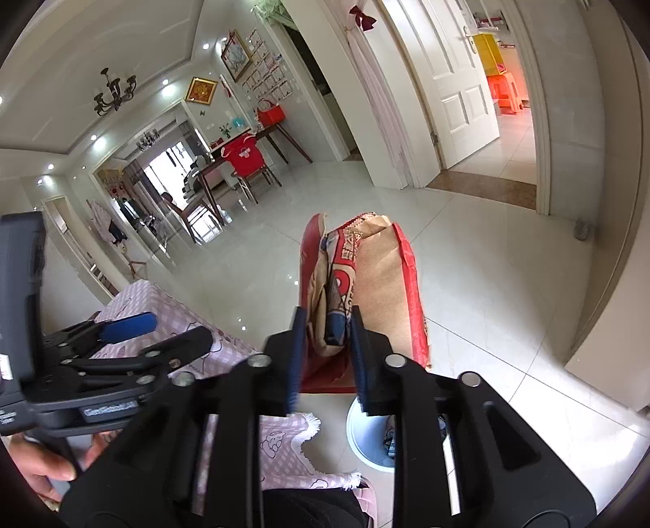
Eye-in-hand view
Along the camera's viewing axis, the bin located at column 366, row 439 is 53.0 centimetres out.
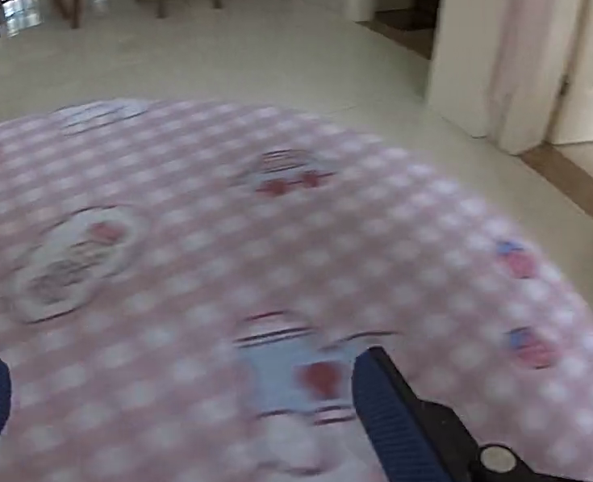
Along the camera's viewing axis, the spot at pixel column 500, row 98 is 161.8 centimetres out.
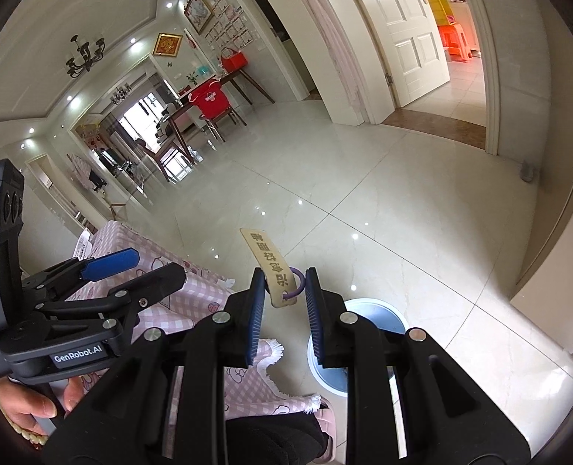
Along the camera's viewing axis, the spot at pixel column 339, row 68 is 112.0 centimetres out.
